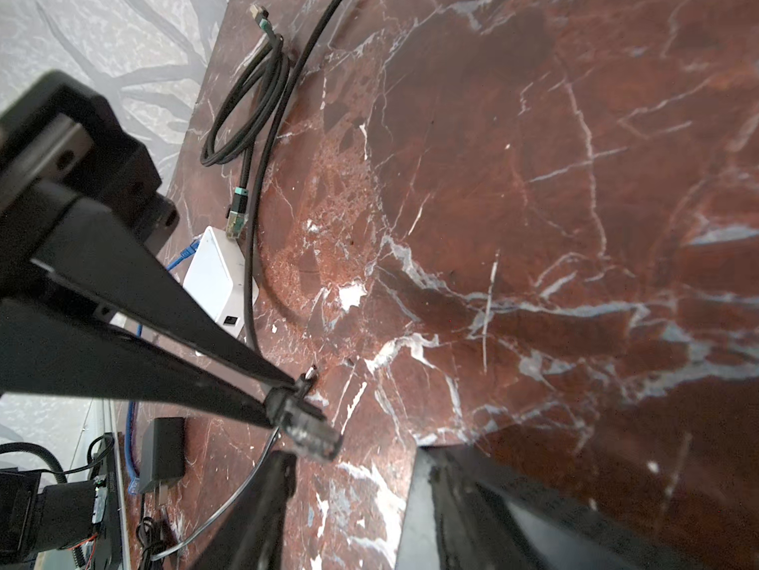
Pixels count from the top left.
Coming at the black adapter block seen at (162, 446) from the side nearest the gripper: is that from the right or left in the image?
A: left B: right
B
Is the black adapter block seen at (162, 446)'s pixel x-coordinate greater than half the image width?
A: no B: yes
A
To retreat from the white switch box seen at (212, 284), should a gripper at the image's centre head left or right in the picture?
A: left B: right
B
